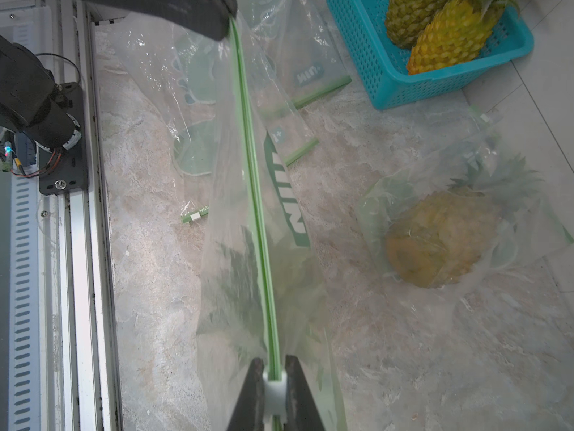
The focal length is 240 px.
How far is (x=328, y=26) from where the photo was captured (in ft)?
1.810

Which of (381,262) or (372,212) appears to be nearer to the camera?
(372,212)

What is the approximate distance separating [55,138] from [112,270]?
0.730 ft

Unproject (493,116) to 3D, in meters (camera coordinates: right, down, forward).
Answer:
(0.379, -0.168, 0.484)

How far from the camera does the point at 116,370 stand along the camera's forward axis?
327 mm

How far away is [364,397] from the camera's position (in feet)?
1.162

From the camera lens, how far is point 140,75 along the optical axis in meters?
0.476

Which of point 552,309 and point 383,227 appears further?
point 552,309

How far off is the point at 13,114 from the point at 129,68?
231 millimetres

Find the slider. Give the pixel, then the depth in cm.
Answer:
(274,388), 7.7 cm

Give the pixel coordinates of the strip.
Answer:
(253, 179)

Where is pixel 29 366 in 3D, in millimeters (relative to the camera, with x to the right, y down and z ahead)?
(-369, 201, 315)

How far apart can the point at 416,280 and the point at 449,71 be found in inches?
11.93

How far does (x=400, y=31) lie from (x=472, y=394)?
0.598m

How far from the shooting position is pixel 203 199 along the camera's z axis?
1.336ft

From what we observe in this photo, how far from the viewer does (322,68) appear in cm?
50.7

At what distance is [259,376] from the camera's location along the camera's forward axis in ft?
0.257

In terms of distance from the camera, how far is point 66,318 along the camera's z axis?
0.339m
